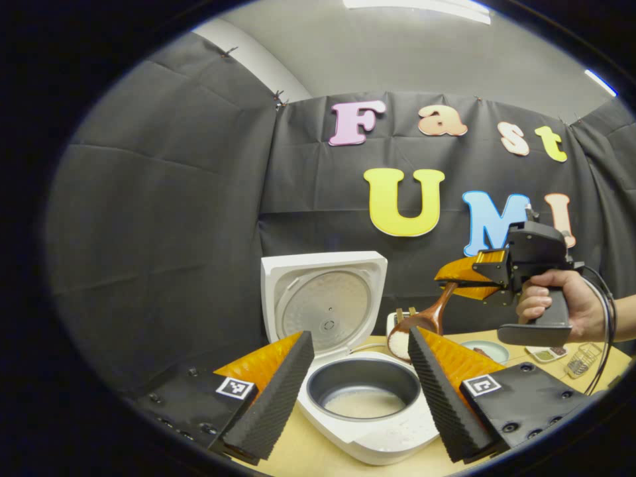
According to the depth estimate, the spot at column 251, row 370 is 3.5 inches from the camera.
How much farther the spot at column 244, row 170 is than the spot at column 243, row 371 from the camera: 32.4 inches.
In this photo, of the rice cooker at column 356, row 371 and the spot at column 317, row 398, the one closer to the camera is the spot at column 317, row 398.
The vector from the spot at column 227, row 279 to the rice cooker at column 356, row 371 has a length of 25.3 inches.
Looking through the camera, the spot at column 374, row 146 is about 34.8 inches away.
